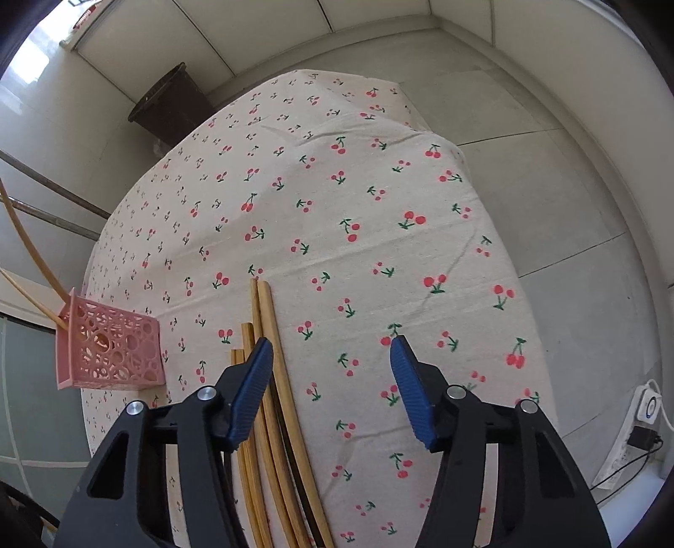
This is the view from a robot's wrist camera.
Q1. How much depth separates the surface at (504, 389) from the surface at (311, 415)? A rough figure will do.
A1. 3 cm.

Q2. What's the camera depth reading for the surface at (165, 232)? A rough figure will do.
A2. 24 cm.

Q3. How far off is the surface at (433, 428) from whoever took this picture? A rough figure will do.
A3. 6 cm.

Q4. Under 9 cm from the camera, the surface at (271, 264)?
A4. No.

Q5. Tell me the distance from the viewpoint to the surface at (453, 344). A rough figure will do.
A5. 13 cm.

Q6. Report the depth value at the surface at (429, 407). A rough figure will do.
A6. 7 cm.

